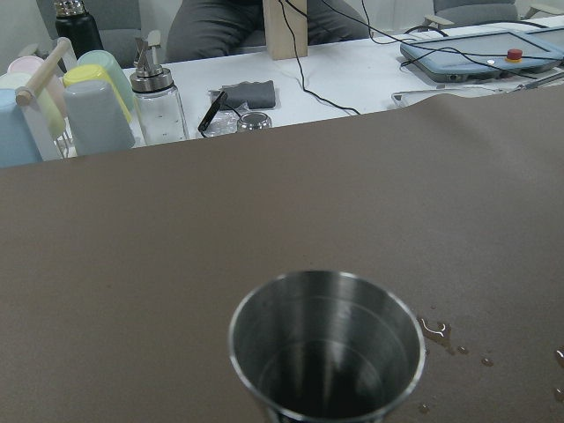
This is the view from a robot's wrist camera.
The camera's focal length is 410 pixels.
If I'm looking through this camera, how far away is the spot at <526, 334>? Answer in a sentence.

In camera coordinates, the spot at <526, 334> has a depth of 10.2 inches.

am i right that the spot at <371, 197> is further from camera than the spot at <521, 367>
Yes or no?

Yes

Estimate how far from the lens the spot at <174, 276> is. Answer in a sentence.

In this image, the depth of the spot at <174, 276> is roughly 12.4 inches.

